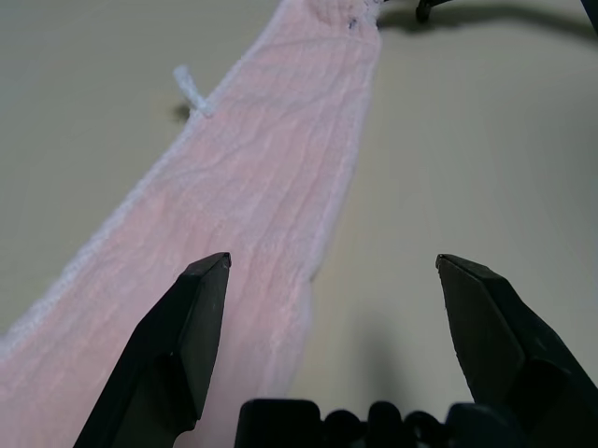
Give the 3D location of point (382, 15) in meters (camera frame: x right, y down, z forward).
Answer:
(0.095, -0.250, 0.421)

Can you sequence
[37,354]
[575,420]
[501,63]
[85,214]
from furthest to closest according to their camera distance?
1. [501,63]
2. [85,214]
3. [37,354]
4. [575,420]

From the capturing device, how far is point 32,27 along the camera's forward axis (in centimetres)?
41.4

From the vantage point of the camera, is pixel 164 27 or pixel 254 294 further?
pixel 164 27

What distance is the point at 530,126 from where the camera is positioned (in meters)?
0.282

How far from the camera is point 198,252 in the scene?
0.193m

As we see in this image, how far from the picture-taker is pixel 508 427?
0.061 metres

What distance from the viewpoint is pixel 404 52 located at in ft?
1.189

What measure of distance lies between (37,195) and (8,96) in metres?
0.149

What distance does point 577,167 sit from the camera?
0.827 ft

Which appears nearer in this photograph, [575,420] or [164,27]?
[575,420]

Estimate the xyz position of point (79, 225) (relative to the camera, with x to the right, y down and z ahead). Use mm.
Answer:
(-133, -3, 221)

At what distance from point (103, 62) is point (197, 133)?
17.7 centimetres

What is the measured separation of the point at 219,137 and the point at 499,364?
0.226m

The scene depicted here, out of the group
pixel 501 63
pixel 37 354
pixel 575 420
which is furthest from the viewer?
pixel 501 63

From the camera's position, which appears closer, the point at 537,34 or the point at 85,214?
the point at 85,214

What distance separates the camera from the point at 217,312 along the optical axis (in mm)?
107

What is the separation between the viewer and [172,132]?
28.0cm

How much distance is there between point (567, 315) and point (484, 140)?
0.142m

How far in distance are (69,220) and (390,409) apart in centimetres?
22.5

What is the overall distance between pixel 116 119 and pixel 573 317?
1.082ft

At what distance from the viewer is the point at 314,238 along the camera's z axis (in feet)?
0.665

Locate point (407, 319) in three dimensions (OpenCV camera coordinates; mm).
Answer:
(53, 44, 181)
